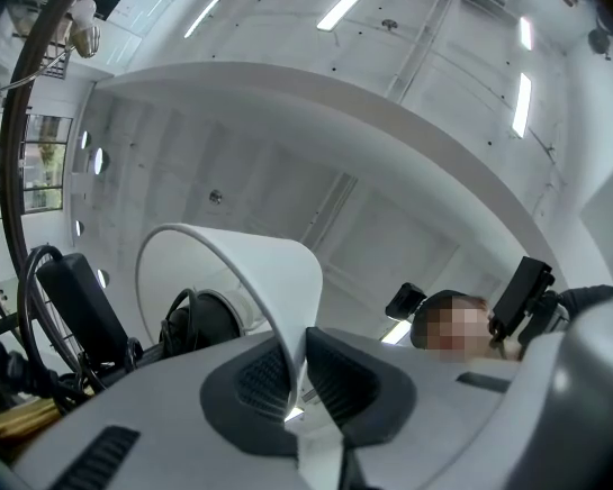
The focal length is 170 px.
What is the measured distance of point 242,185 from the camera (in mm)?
2553

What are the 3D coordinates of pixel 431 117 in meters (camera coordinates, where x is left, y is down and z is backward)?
(-1.658, -1.667, -1.653)

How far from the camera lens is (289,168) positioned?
2.281 metres

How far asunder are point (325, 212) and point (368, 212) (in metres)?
0.555

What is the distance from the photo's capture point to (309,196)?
227.6 cm

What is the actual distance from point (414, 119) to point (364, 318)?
8.176ft

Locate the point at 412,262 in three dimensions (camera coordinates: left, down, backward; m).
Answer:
(-1.413, 0.229, -2.084)

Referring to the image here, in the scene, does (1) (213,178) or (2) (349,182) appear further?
(1) (213,178)

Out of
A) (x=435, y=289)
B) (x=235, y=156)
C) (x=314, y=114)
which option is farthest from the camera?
(x=235, y=156)

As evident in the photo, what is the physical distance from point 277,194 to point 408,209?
179.0 centimetres

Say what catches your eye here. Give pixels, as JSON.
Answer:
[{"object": "shade", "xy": [261, 270]}]

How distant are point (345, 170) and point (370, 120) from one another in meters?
1.166

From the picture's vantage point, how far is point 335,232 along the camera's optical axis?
226.5cm

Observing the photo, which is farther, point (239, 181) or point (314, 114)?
point (239, 181)

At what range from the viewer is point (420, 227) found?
1.981 metres

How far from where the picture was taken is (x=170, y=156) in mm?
2769

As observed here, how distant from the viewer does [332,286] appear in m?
2.457

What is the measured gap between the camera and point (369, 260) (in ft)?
7.321
